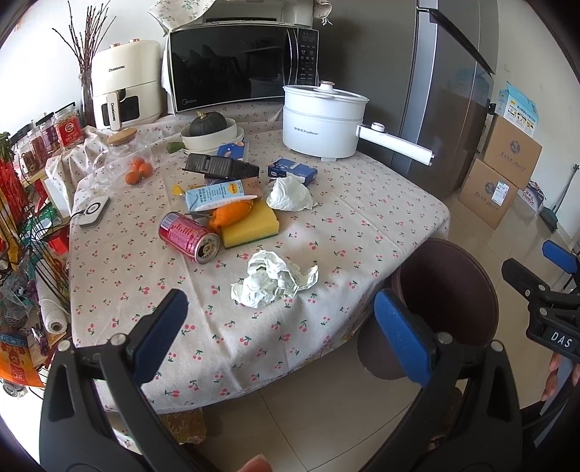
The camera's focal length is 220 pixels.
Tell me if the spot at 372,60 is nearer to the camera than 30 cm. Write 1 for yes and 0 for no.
0
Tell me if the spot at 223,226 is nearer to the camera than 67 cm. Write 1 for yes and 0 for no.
1
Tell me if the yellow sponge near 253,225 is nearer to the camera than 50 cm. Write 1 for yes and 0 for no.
1
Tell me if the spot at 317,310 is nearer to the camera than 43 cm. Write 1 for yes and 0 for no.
1
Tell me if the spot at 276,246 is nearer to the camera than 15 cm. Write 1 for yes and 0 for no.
0
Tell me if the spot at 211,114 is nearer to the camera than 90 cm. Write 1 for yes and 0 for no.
1
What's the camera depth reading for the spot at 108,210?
~37.9 cm
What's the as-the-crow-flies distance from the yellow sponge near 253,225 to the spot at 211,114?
~36.8 cm
